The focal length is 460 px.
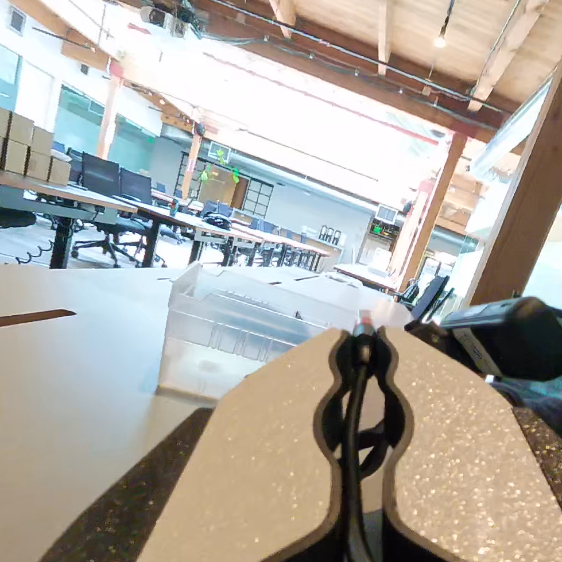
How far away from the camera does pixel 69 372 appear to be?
0.437 meters

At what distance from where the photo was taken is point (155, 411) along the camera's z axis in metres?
0.402

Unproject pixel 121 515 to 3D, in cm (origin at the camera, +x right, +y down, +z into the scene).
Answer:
(-2.4, 3.7, 7.1)

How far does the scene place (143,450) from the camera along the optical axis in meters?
0.331

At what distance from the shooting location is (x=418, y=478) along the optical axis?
7.0cm

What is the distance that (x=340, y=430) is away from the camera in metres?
0.099

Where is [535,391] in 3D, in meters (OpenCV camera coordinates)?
(0.866, 0.382, 1.406)

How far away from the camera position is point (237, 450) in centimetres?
8.2

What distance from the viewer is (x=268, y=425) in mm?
88

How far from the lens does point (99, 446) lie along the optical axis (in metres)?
0.323

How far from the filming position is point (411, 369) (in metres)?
0.099
